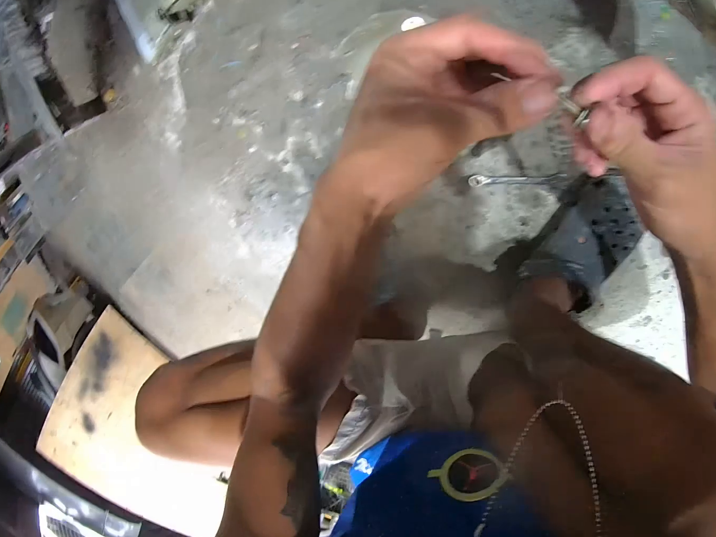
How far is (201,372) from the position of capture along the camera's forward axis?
36.4cm

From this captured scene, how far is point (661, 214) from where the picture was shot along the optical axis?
10.8cm

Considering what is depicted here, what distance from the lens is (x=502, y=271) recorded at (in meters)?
0.482

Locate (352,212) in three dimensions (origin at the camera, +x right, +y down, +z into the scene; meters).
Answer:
(-0.003, -0.032, 0.189)

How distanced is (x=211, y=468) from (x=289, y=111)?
0.451 m

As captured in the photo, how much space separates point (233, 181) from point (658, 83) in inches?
22.55

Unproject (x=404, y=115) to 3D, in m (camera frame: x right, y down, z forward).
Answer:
(0.019, -0.070, 0.135)

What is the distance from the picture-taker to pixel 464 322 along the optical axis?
0.569 meters

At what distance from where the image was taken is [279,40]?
0.320 m

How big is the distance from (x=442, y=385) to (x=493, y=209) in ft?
0.756

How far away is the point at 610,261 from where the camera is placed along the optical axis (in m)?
0.312

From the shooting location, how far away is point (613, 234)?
286 mm

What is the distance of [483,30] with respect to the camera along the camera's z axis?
109 mm

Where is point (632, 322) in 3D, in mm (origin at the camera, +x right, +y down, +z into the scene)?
(467, 96, 406)

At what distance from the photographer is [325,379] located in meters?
0.276
